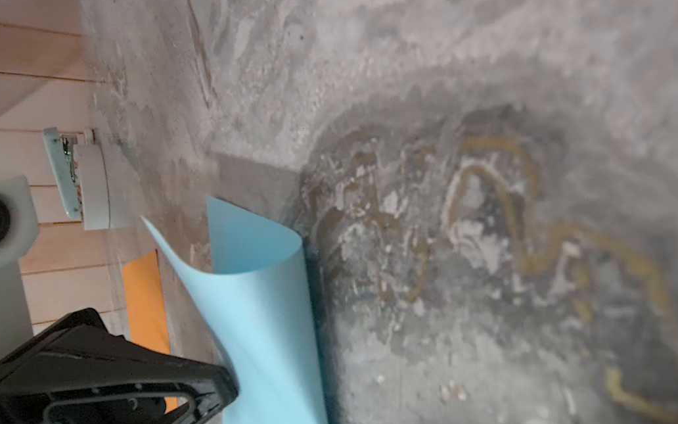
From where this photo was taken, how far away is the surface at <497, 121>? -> Somewhere near 0.067 m.
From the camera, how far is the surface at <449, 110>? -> Estimated at 0.076 m.
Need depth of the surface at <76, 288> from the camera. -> It's roughly 0.703 m from the lens.
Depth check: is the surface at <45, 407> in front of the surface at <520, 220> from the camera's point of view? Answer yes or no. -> no
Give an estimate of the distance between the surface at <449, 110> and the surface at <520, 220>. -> The distance is about 0.023 m.
